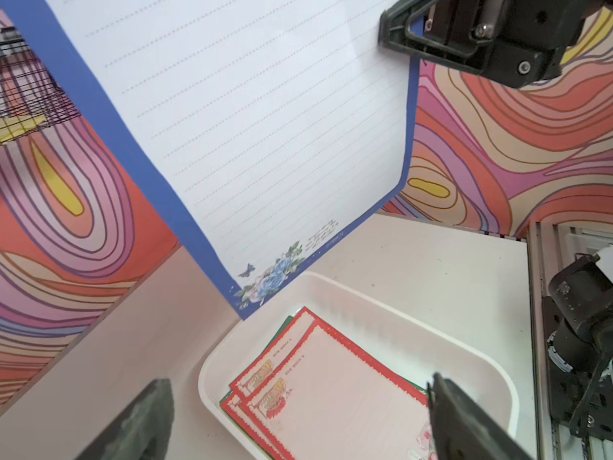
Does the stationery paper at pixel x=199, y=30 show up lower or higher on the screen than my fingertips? Higher.
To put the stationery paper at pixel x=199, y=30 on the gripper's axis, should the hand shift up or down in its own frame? Up.
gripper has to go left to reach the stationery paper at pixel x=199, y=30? Yep.
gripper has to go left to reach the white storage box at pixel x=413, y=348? Nope.
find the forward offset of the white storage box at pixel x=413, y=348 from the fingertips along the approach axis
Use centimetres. 27.9 cm.
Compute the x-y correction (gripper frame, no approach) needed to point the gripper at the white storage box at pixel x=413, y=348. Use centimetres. 16.6 cm to the right / 29.3 cm down.
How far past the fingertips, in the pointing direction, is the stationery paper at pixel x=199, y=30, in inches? 3.3 in.
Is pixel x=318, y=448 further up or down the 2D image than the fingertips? Down.
